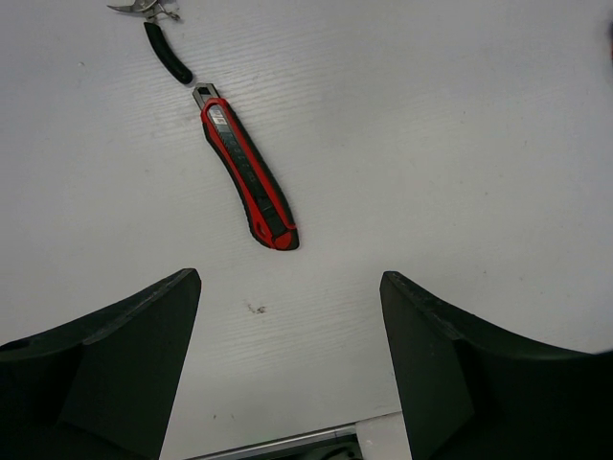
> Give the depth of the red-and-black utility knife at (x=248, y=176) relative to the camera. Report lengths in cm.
31.9 cm
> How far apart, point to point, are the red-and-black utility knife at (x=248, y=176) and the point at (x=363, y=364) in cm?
20.8 cm
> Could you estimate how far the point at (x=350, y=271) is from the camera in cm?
34.6 cm
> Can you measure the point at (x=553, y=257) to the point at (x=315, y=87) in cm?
26.5 cm
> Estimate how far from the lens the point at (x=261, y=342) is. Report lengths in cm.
35.8 cm
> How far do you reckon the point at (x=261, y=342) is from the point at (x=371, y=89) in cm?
25.1 cm
